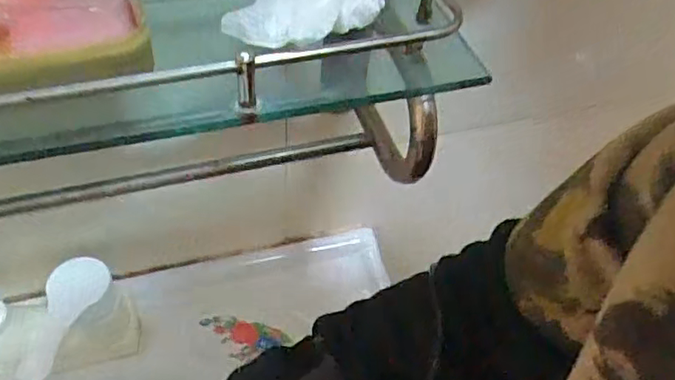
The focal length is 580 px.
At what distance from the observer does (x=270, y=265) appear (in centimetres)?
58.7

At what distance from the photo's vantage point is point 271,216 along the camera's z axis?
574mm

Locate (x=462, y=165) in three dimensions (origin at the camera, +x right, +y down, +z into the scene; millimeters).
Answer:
(124, -24, 589)

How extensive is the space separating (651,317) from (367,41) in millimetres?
169

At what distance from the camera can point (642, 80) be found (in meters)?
0.59

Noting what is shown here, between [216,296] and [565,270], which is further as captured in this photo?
[216,296]

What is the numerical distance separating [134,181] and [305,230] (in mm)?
263

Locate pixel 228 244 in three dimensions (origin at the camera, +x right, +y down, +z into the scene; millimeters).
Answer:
(-109, 54, 578)

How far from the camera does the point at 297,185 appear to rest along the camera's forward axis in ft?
1.82

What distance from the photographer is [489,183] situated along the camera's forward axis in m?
0.61

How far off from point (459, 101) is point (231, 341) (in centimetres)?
30.0

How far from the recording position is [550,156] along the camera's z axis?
0.62 meters

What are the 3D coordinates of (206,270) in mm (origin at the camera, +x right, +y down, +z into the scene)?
(-130, 81, 574)

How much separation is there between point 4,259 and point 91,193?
0.22 metres

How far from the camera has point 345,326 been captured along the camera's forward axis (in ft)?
1.20

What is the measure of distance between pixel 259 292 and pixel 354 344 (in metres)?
0.25

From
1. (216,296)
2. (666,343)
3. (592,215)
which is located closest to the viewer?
(666,343)

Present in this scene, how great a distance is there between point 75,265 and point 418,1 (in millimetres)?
336

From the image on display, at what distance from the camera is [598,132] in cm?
61.4

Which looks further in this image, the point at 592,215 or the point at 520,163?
the point at 520,163

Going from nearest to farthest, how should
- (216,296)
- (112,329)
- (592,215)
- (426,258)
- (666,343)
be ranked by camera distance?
(666,343) → (592,215) → (112,329) → (216,296) → (426,258)

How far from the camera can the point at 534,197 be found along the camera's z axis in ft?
2.10

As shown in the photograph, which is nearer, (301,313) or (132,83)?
(132,83)
